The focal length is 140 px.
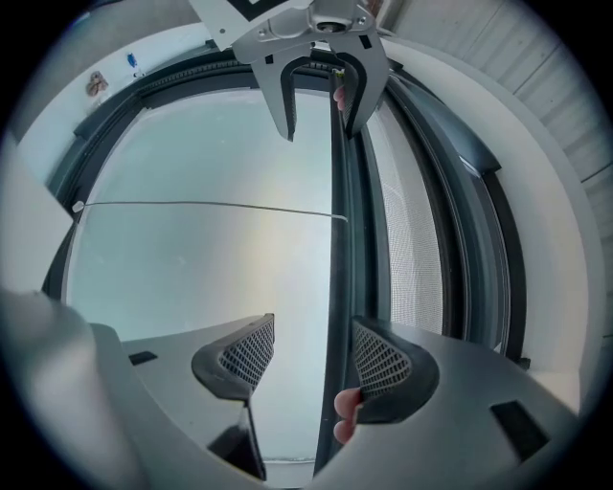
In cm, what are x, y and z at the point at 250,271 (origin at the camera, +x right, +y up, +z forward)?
(-7.0, -3.0, 16.3)

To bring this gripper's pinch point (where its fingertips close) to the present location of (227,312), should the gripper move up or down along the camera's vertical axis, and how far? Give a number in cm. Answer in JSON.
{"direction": "down", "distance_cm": 2.5}

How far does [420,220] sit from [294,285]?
0.667 feet

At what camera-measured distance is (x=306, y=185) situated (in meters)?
0.203

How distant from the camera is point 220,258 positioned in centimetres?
16.0

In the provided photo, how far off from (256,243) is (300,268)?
0.063 metres

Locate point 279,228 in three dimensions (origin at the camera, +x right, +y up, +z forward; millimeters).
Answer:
(-39, 23, 181)

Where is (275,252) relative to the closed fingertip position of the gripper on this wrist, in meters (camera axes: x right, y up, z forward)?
(-0.035, 0.046, 0.067)

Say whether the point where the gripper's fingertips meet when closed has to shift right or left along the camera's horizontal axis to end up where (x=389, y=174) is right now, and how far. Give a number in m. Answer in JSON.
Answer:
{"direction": "right", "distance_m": 0.157}

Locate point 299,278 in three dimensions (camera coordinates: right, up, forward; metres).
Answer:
(-0.012, -0.039, 0.170)

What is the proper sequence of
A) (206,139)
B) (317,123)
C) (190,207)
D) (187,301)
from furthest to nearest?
(317,123), (206,139), (190,207), (187,301)

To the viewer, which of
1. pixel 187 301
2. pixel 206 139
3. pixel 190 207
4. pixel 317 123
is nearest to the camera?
pixel 187 301

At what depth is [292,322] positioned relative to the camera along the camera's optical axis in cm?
15.6

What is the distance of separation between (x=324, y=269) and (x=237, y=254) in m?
0.109

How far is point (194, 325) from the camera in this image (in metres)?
0.135

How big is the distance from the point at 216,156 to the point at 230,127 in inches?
3.24

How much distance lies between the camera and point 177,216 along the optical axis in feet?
0.529

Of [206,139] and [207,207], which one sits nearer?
[207,207]

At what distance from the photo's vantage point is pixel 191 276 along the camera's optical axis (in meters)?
0.148

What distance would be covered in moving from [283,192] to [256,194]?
38 millimetres

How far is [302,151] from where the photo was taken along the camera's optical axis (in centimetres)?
21.8

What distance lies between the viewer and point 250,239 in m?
0.172

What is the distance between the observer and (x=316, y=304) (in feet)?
0.543

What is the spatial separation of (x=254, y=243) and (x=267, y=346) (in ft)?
0.384

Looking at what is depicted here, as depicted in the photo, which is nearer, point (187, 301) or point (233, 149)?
point (187, 301)

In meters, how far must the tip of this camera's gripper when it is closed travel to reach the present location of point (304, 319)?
0.062
